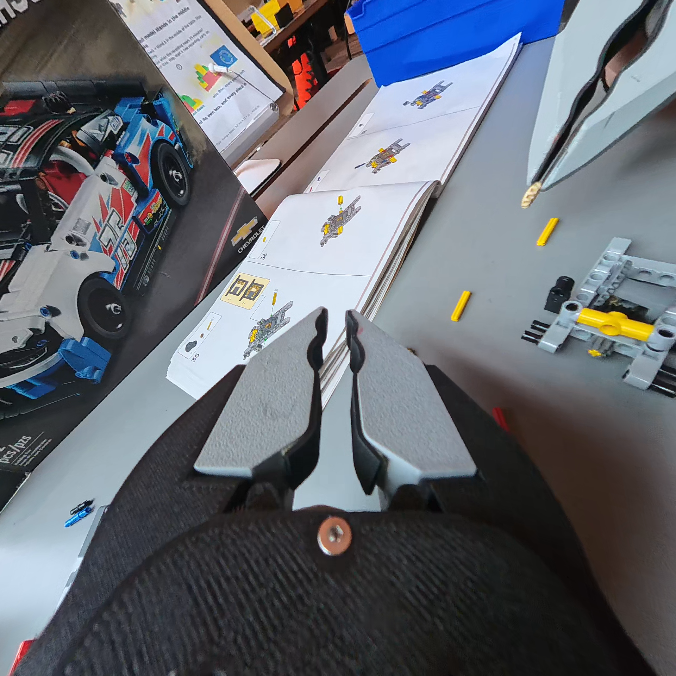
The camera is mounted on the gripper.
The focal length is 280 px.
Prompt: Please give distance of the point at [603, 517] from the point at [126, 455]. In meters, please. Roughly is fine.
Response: Somewhere around 0.33 m.

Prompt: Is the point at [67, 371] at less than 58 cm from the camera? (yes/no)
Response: yes

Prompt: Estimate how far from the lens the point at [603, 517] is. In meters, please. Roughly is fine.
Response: Its depth is about 0.11 m.

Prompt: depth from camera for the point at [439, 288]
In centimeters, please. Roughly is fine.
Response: Estimated at 20 cm.

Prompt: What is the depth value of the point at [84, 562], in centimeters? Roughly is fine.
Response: The point at [84, 562] sits about 5 cm away.

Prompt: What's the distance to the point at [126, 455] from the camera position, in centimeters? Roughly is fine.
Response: The point at [126, 455] sits about 25 cm away.

